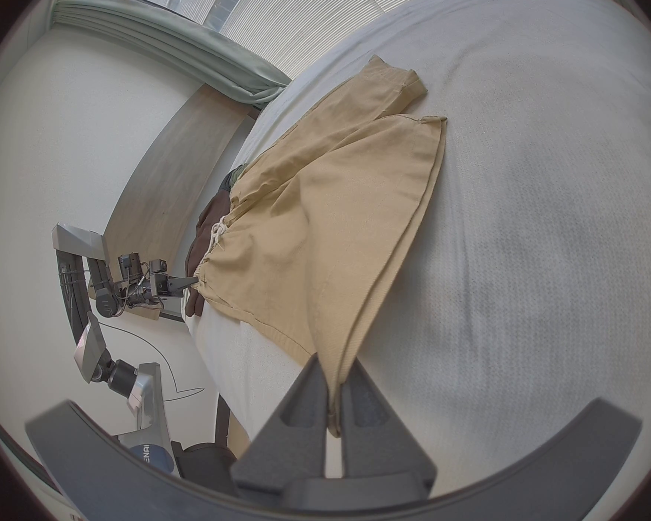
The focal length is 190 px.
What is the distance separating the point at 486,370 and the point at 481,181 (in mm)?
112

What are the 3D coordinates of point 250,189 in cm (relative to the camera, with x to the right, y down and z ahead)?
(-13.0, -12.1, 30.8)

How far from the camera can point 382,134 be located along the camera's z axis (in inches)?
5.34

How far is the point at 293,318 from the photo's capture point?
17.2 centimetres

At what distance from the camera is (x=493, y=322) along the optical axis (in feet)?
0.249

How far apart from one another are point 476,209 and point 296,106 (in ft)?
2.029

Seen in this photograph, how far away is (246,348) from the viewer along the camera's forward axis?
24.7cm

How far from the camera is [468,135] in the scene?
0.107m

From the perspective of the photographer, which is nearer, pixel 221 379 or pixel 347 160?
pixel 347 160

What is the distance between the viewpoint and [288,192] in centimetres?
21.0

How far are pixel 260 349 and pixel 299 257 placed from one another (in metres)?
0.131

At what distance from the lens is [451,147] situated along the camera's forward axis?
117mm

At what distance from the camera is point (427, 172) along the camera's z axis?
114mm

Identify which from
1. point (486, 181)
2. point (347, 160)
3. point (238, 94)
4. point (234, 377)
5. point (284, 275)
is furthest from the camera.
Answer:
point (238, 94)

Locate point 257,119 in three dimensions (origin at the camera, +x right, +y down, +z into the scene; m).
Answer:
(-0.475, -0.957, 1.084)

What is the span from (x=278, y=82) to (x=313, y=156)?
1296 millimetres

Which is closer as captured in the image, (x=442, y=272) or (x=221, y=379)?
(x=442, y=272)

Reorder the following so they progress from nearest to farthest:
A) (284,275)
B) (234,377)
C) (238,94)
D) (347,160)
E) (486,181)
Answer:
(486,181)
(347,160)
(284,275)
(234,377)
(238,94)

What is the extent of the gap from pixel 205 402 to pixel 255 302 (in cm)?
126.2

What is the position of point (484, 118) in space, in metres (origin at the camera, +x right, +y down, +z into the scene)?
(0.124, -0.110, 0.098)

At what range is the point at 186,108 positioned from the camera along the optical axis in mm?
826

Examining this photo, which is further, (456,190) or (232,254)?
(232,254)

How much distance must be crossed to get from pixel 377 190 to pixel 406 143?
51 millimetres
